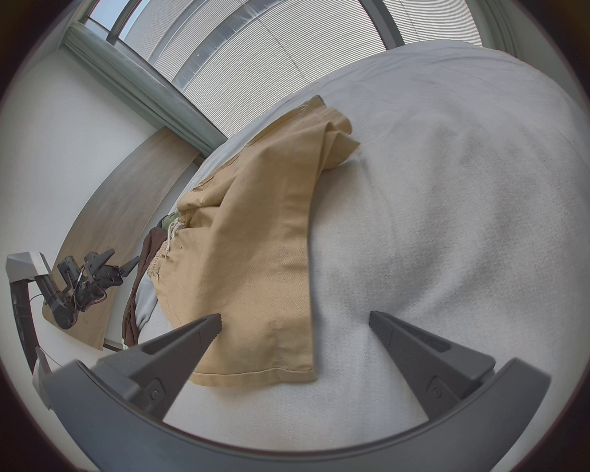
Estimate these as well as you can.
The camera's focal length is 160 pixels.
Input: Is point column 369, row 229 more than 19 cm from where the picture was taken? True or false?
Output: false
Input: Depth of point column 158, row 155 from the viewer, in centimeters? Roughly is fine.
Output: 85
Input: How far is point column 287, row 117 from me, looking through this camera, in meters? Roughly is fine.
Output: 0.27
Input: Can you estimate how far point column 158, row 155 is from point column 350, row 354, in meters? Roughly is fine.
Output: 1.43
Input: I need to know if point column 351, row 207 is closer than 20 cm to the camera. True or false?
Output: true
